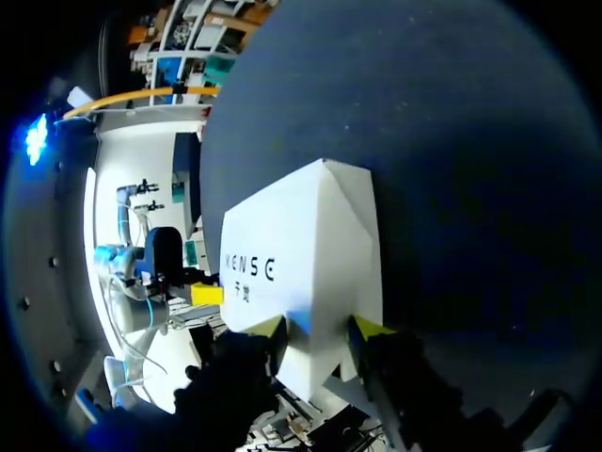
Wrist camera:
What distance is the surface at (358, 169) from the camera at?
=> 110 millimetres.
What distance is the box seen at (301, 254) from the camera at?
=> 102 millimetres.
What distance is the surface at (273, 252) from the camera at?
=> 125 millimetres.
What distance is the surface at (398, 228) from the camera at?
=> 112 millimetres.
